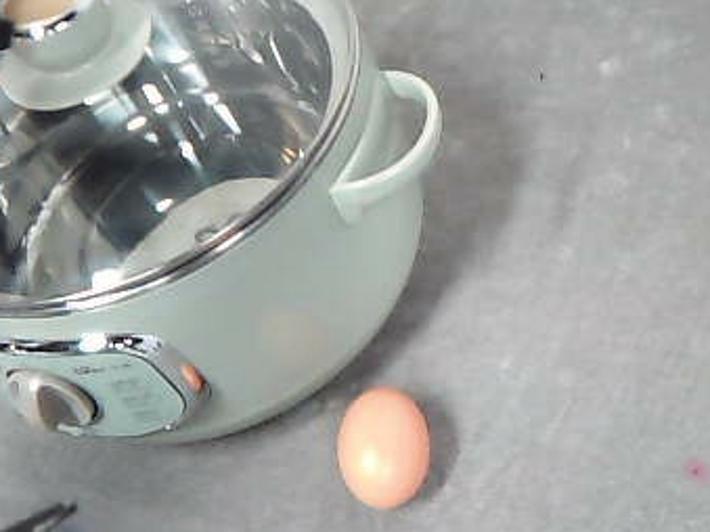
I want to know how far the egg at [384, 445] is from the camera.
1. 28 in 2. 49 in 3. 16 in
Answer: 3
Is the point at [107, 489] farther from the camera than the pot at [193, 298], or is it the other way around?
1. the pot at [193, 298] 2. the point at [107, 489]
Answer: 2
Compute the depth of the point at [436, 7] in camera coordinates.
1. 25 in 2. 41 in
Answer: 1
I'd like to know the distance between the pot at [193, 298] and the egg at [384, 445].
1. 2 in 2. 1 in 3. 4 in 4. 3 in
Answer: 3
